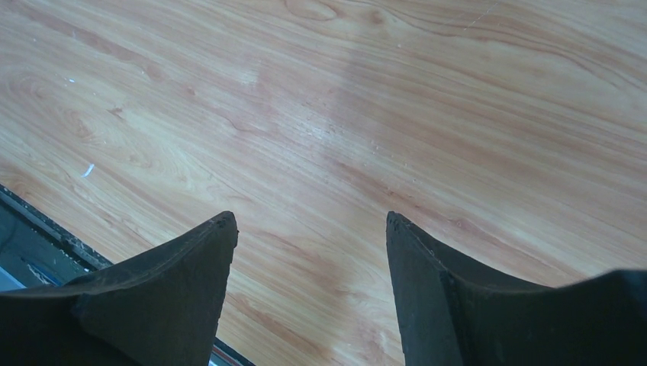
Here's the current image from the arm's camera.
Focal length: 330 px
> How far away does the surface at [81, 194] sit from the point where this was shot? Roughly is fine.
It's 42 centimeters away.
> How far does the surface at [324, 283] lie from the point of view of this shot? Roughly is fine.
30 centimeters or so.
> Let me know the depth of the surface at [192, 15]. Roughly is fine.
Somewhere near 29 centimeters.
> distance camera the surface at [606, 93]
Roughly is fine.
The surface at [606, 93] sits about 19 centimeters away.
